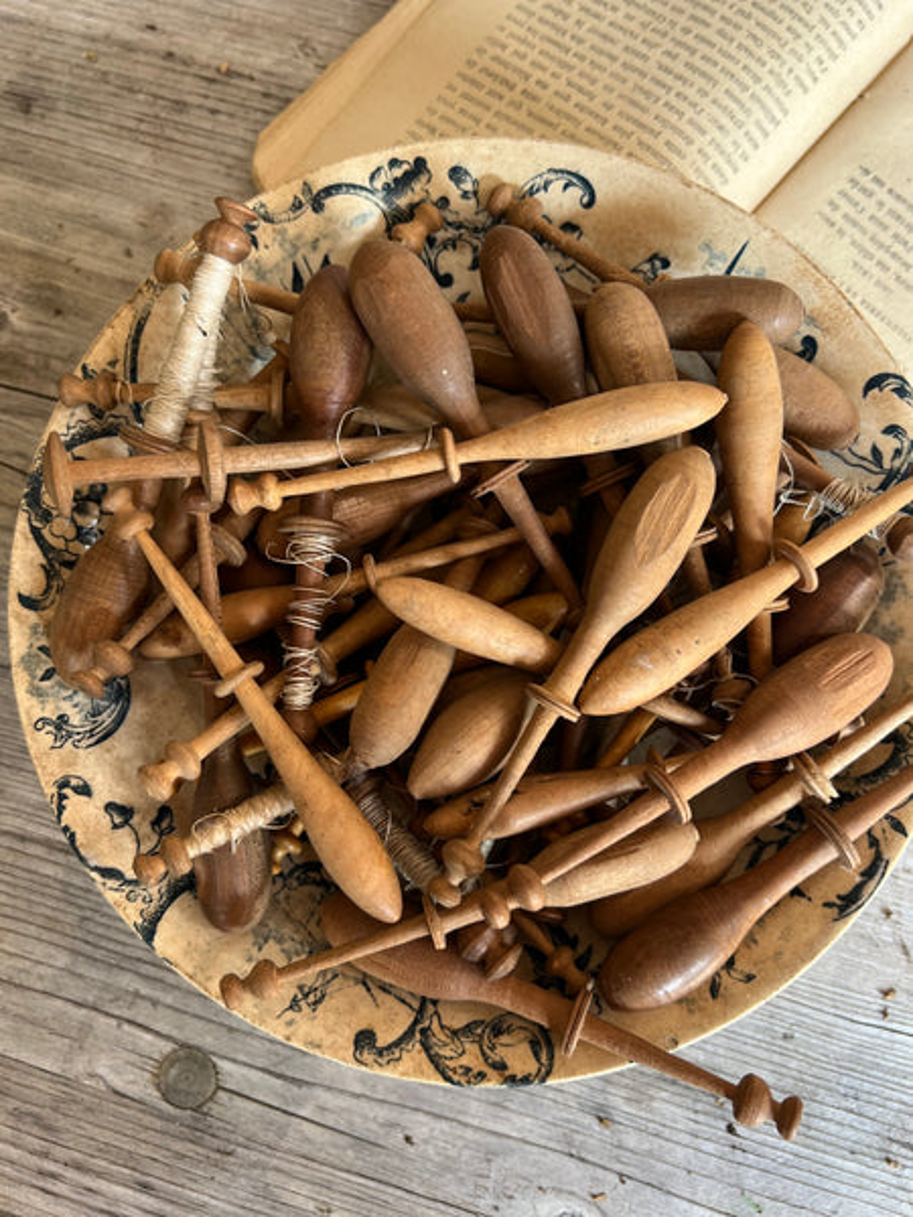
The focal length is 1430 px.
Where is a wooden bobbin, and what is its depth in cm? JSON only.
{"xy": [579, 1017], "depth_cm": 33.8}
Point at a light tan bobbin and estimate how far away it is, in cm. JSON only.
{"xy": [520, 443], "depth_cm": 32.9}
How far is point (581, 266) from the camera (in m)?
0.383
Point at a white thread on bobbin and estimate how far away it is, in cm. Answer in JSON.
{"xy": [189, 349], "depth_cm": 34.6}
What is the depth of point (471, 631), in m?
0.324
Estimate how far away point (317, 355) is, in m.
0.342
